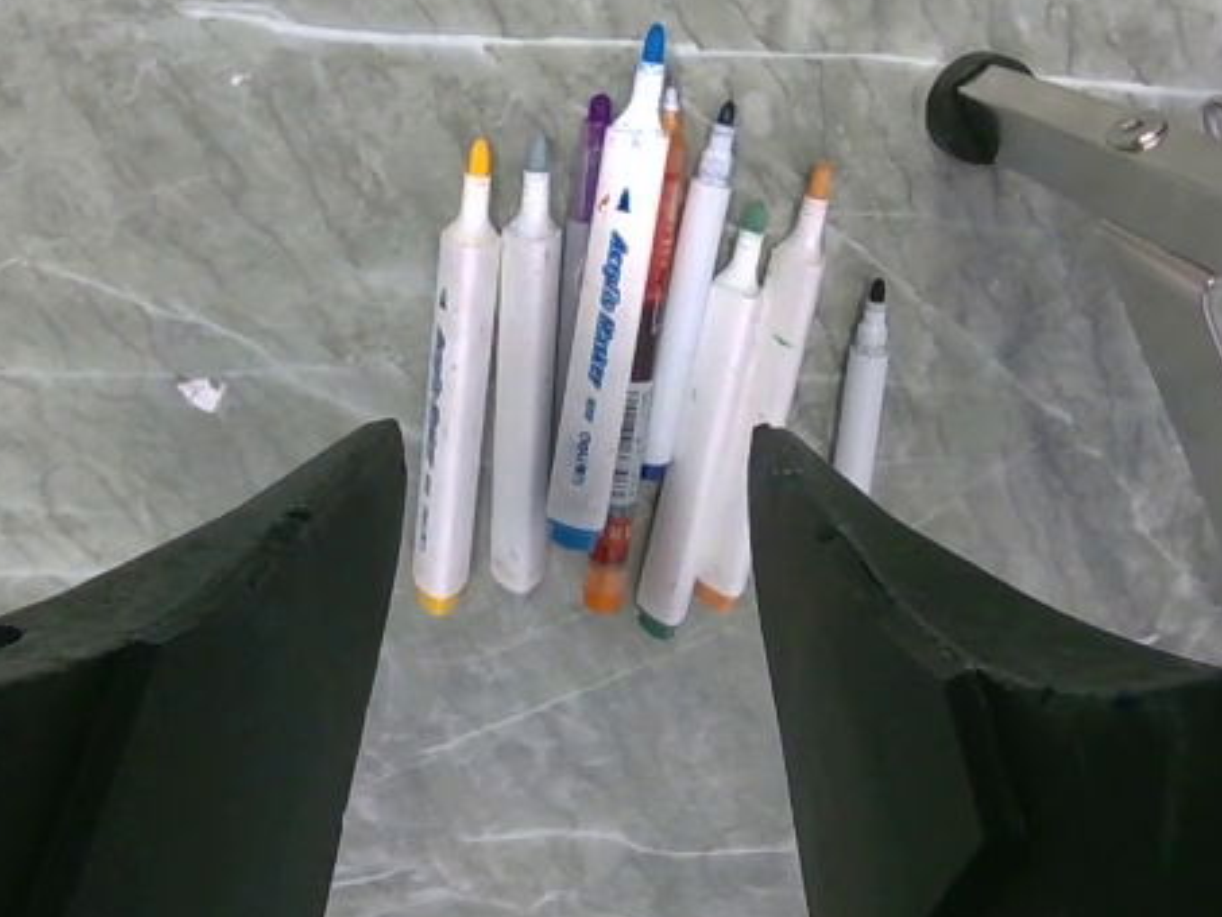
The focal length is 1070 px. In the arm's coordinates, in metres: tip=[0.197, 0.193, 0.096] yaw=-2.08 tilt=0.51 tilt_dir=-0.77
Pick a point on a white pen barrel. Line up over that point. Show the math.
White pen barrel: at (530, 257)
Where the gripper would land: (532, 269)
Error right in the picture ≈ 0.000 m
Error up in the picture ≈ 0.002 m
Picture right, in the arm's axes = (cos(yaw), sin(yaw)) = (cos(-2.08), sin(-2.08)) = (-0.487, -0.873)
Picture up, in the arm's axes = (-sin(yaw), cos(yaw)) = (0.873, -0.487)
Move = error right · picture right + error up · picture up = 0.000 · (-0.487, -0.873) + 0.002 · (0.873, -0.487) = (0.002, -0.001) m
New position = tip + move = (0.197, 0.193) + (0.002, -0.001) = (0.199, 0.192) m
Length of the move = √(0.002² + (-0.001)²) = 0.002 m
Lined up before the move (within 0.02 m)? 0.002 < 0.02, so yes
